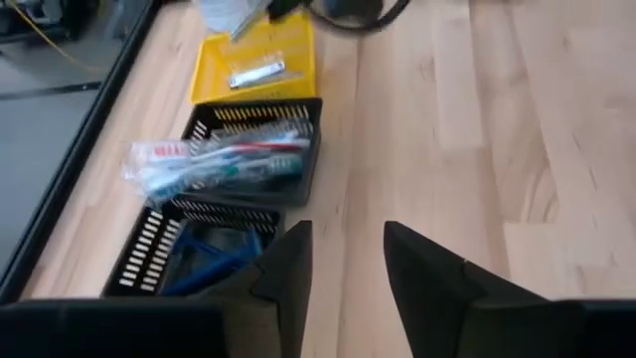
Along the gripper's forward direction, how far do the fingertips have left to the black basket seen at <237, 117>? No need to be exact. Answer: The black basket seen at <237, 117> is 28 cm ahead.
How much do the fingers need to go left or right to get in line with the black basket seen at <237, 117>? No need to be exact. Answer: 11 cm to the left to line up with the black basket seen at <237, 117>.
